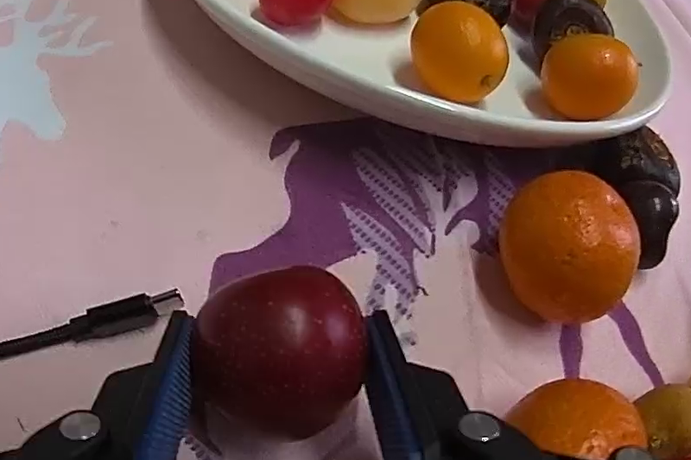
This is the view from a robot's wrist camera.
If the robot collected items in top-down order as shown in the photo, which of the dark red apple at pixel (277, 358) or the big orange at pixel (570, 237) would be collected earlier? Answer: the big orange
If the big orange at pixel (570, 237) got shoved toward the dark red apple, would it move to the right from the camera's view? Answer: no
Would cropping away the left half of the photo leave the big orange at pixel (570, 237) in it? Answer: yes
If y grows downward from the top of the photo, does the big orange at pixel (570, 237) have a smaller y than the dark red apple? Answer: yes
